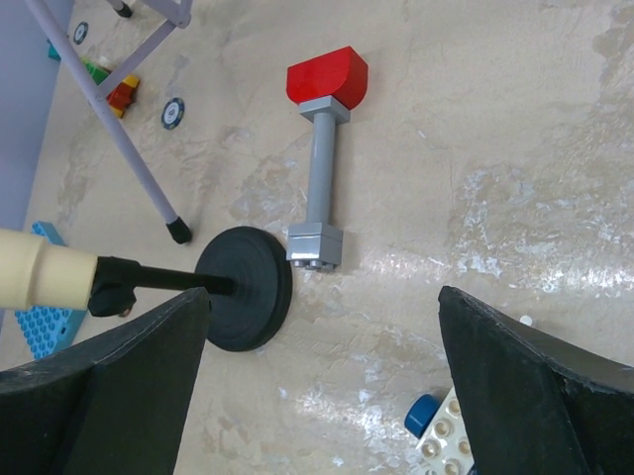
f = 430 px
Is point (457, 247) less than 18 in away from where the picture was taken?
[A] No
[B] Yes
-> B
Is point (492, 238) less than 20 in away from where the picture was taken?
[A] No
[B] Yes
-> B
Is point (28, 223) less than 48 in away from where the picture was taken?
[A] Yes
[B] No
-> A
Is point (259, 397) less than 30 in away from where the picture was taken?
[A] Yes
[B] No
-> A
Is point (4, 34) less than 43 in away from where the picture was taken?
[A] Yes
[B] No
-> A
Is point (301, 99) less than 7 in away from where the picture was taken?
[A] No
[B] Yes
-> A
